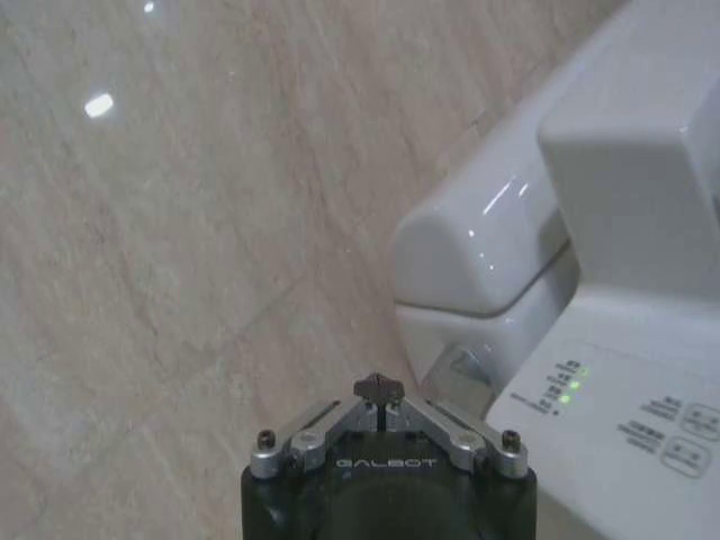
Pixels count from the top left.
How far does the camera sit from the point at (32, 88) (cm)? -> About 27.8cm.
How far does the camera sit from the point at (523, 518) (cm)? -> About 10.8cm.
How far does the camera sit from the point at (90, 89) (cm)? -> About 29.1cm.
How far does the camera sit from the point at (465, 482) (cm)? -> About 11.7cm.
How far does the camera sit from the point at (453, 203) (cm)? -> About 27.0cm.
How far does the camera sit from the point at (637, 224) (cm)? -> About 18.0cm.
